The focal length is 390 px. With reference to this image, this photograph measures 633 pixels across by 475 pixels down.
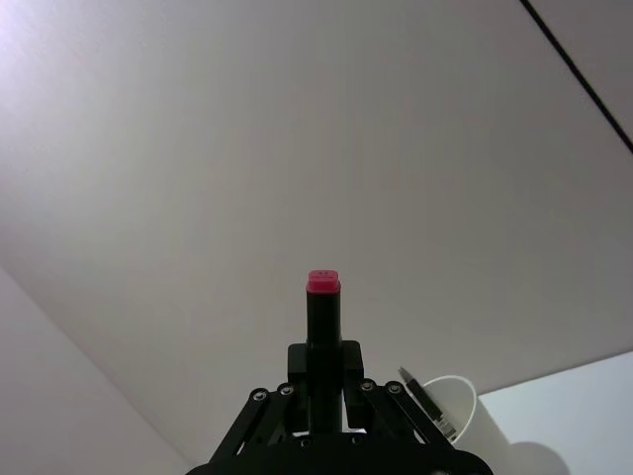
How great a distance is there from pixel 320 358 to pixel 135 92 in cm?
45.5

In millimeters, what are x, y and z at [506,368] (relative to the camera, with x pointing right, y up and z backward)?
(228, -154, -455)

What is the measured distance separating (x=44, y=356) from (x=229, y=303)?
392 millimetres

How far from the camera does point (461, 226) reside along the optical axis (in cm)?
40.1

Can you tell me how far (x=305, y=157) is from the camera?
1.435ft

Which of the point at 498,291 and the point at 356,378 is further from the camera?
the point at 498,291

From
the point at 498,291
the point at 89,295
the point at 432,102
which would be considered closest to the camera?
the point at 432,102

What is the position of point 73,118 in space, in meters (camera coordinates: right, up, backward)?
(-0.333, 0.166, -0.537)

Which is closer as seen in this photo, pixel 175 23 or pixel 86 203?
pixel 175 23

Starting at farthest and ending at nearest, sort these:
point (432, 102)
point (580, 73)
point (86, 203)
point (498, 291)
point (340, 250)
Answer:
point (86, 203) → point (340, 250) → point (498, 291) → point (432, 102) → point (580, 73)

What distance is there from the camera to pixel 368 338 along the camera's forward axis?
521 millimetres

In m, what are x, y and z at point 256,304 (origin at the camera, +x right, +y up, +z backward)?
(-0.083, -0.097, -0.571)

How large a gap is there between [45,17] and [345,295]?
51.4 centimetres

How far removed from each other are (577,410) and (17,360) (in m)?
0.820

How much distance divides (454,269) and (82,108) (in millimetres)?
523

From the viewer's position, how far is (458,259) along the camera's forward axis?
419 millimetres

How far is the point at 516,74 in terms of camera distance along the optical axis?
12.73 inches

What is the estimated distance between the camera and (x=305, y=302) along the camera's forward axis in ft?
1.758

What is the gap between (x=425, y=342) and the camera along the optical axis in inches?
19.11

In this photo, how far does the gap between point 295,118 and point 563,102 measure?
248mm

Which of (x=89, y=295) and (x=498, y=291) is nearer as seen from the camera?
(x=498, y=291)

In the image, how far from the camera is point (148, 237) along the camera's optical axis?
588 millimetres

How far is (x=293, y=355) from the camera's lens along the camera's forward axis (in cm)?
16.0
